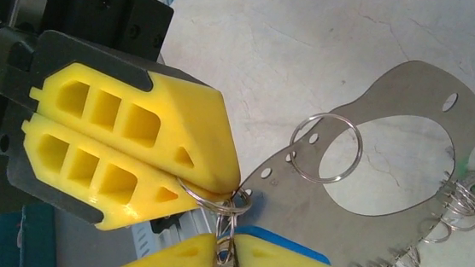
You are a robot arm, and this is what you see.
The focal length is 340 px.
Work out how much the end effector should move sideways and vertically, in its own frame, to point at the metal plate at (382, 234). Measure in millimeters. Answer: 112 mm right, 100 mm down.
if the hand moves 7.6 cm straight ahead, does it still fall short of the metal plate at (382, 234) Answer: Yes.
